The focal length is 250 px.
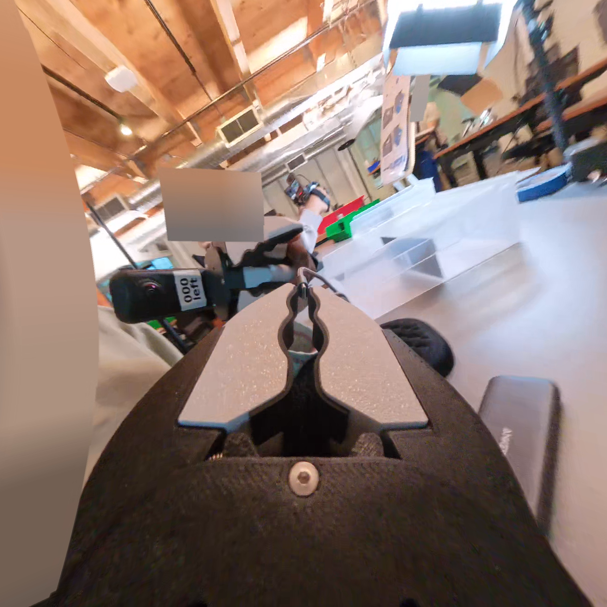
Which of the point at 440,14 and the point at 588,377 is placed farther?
the point at 440,14

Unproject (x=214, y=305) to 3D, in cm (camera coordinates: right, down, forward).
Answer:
(-9.4, 0.2, 26.8)

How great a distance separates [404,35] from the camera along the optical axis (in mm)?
605

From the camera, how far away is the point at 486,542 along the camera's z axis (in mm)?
42

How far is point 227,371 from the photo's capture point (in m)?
0.078

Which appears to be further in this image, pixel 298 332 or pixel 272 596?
pixel 298 332

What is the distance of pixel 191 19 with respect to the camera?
2.816 m

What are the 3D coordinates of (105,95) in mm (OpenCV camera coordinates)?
(-2447, -2565, 3142)

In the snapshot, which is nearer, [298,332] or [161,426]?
[161,426]

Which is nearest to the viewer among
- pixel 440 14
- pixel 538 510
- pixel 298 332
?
pixel 538 510

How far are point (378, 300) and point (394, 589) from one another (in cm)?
38.2

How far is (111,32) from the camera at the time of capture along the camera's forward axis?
2.533 m

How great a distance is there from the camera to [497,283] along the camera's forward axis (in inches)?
12.98

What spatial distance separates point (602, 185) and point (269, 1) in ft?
14.934

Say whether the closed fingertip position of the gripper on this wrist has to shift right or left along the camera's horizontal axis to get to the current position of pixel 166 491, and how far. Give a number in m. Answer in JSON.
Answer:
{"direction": "left", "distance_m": 0.025}

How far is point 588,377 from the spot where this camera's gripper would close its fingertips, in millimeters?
208

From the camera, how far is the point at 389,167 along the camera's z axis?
1168 millimetres

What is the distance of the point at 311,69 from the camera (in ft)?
14.517

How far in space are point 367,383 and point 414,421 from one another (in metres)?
0.015

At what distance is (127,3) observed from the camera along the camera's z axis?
2385 millimetres

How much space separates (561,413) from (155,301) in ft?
1.017

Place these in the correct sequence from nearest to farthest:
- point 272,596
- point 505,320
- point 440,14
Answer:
point 272,596
point 505,320
point 440,14

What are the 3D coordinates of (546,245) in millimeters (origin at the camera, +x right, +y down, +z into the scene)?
(333, -79, 349)

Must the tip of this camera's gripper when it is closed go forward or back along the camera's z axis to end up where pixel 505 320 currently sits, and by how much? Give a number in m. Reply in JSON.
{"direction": "forward", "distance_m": 0.119}

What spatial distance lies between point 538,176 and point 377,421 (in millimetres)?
774

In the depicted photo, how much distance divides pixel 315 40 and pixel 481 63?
4.652m

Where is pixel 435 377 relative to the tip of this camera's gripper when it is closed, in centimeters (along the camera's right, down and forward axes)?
(4.0, 3.0, -6.8)
